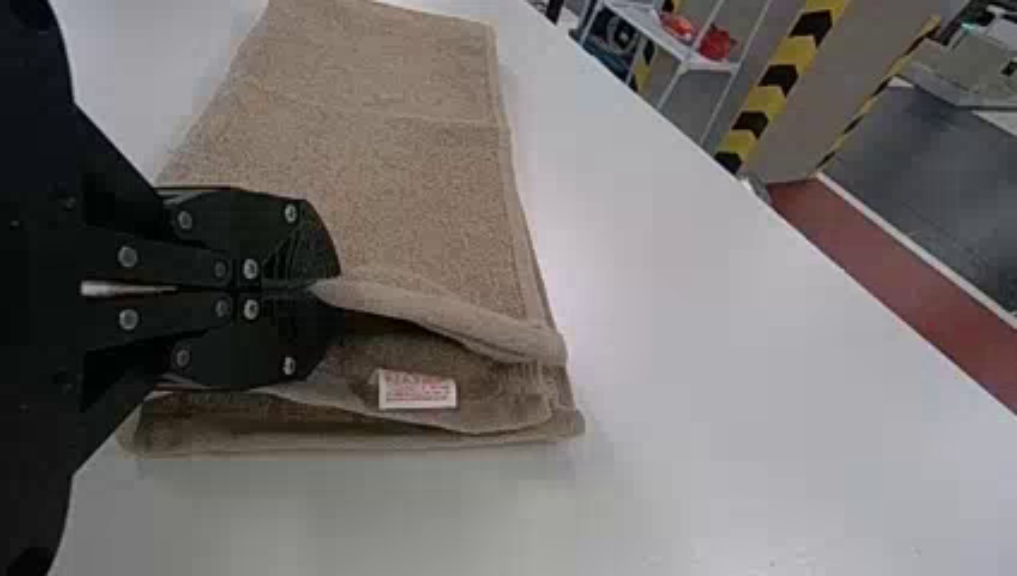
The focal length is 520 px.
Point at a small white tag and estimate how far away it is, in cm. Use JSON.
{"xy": [408, 390], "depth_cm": 20.0}
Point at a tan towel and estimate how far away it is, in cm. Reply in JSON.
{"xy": [351, 123], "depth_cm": 33.1}
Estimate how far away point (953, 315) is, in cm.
209.5
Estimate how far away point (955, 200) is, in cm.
311.3
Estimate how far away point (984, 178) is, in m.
3.604
